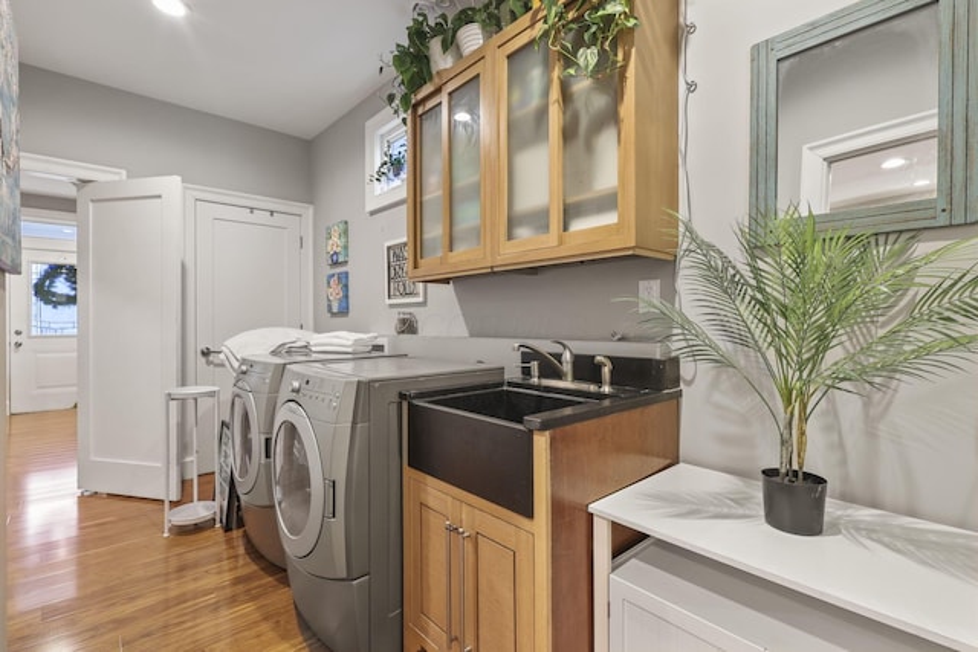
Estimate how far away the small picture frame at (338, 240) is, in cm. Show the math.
Edges: (338, 221), (337, 265)
Physical size ≈ 35.6 cm
Size in the image = √((338 - 337)² + (265 - 221)²) = 44 px
Focal length ≈ 450 px
Depth = focal length · physical size / size in the image = 450 · 35.6 / 44 = 364.1 cm
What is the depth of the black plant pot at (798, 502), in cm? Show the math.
Edges: (795, 470), (795, 535)
Physical size ≈ 14.3 cm
Size in the image = 535 - 470 = 65 px
Depth = focal length · physical size / size in the image = 450 · 14.3 / 65 = 99.0 cm
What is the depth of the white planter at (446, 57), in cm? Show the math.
Edges: (438, 36), (438, 72)
Physical size ≈ 15.4 cm
Size in the image = 72 - 36 = 36 px
Depth = focal length · physical size / size in the image = 450 · 15.4 / 36 = 192.5 cm
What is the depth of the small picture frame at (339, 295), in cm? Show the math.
Edges: (337, 270), (337, 316)
Physical size ≈ 36.1 cm
Size in the image = 316 - 270 = 46 px
Depth = focal length · physical size / size in the image = 450 · 36.1 / 46 = 353.2 cm
